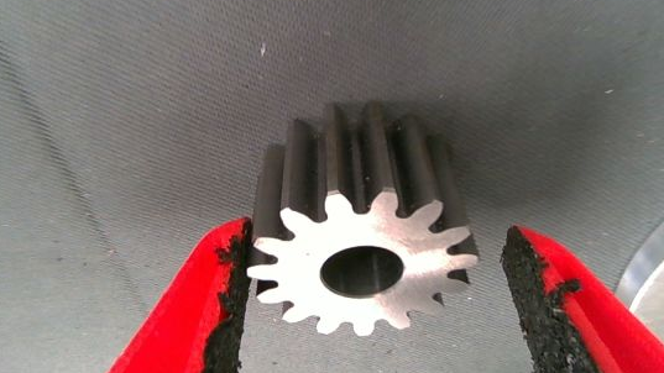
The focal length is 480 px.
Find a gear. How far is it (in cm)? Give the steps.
Pixel: (361, 234)
Opposite edges: (255, 248), (456, 191)
Apparent size = sqrt((456 - 255)^2 + (248 - 191)^2) = 209 px
Actual size ≈ 3.6 cm
Depth = focal length * actual size / apparent size = 480 * 3.6 / 209 = 8.3 cm
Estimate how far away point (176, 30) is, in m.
0.08
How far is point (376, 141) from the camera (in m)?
0.09
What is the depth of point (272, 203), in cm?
8.5
